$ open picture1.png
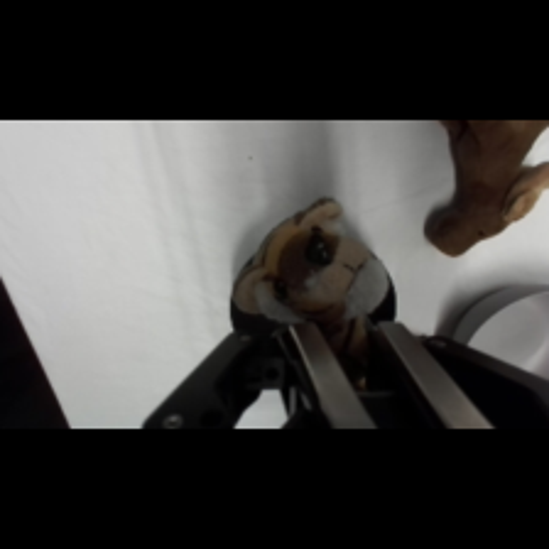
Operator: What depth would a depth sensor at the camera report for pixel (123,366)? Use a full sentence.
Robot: Relative to the camera, pixel (123,366) sits at a depth of 0.422 m.
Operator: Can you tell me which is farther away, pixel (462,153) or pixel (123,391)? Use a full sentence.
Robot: Between pixel (462,153) and pixel (123,391), the one lying at greater depth is pixel (123,391).
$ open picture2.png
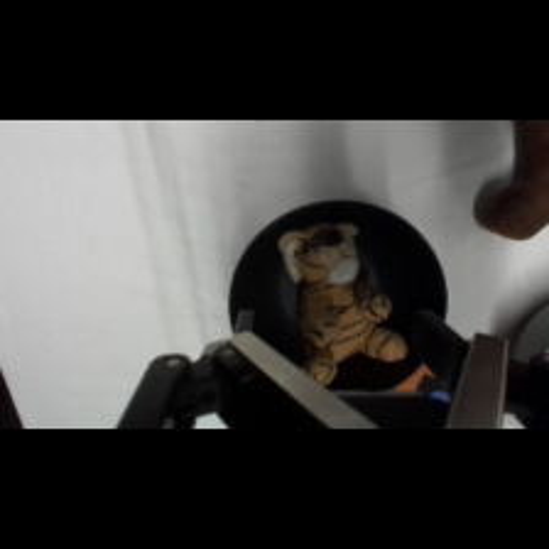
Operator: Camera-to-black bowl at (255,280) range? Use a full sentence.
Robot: From the viewpoint of this photo, the black bowl at (255,280) is 0.268 m away.
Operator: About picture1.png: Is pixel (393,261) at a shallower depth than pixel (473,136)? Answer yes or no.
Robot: no
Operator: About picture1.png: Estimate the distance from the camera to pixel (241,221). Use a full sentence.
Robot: The estimated depth of pixel (241,221) from the camera is 0.347 m.
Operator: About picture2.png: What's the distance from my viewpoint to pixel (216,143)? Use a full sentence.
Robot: Looking through the camera, pixel (216,143) is about 0.274 m away.
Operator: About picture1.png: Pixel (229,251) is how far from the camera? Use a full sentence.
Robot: The depth of pixel (229,251) is 0.359 m.
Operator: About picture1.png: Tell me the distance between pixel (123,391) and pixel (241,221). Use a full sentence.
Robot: The real-world distance between pixel (123,391) and pixel (241,221) is approximately 0.310 m.
